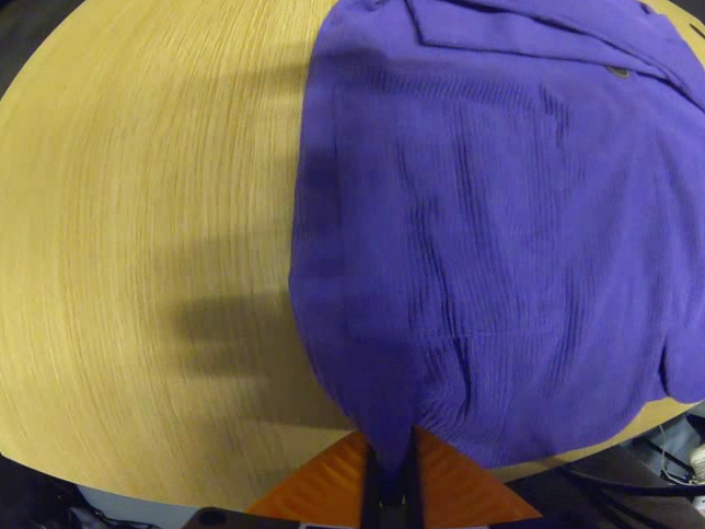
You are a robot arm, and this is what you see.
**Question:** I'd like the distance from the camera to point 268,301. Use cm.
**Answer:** Depth: 16.7 centimetres.

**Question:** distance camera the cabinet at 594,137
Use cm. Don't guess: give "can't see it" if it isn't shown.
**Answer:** can't see it

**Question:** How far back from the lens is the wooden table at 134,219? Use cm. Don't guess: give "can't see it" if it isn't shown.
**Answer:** Approximately 17.1 centimetres.

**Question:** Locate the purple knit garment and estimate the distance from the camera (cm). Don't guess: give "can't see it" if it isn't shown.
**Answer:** 506,208, 17.0 centimetres

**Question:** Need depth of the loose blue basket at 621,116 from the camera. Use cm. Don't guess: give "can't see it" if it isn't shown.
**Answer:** can't see it

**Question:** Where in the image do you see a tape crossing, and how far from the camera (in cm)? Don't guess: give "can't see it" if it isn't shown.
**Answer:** can't see it

